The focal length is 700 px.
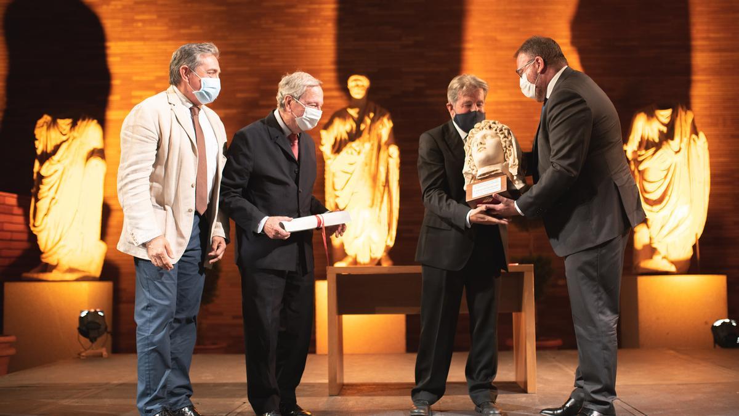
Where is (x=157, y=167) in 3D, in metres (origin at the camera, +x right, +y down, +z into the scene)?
(-0.83, -0.16, 2.73)

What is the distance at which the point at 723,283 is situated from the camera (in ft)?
19.2

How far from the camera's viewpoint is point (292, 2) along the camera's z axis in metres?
6.75

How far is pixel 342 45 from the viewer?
670 cm

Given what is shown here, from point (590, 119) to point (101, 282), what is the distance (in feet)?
16.1

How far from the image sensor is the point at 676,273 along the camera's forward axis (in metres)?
6.02

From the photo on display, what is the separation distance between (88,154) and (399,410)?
450 cm

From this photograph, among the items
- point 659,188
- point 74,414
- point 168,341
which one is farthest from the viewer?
point 659,188

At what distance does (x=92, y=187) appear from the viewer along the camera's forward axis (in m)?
6.44

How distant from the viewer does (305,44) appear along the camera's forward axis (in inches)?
264

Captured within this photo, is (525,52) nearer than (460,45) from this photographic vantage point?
Yes

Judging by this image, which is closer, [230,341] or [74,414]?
[74,414]

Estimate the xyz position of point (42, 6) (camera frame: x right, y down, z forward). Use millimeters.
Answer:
(-3191, -1967, 6824)

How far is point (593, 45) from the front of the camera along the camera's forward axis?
6.61 meters

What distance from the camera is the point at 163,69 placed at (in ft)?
21.9

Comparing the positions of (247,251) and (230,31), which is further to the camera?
(230,31)

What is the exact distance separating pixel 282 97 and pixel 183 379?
4.12 feet

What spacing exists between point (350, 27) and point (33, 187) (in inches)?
132

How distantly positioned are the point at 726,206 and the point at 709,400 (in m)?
3.86

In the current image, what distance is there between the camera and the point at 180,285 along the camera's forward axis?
2.80m

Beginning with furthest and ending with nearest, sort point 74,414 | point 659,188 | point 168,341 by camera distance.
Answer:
point 659,188, point 74,414, point 168,341

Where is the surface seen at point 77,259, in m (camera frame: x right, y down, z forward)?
(-2.64, 0.46, 6.32)

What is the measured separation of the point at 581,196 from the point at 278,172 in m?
1.27
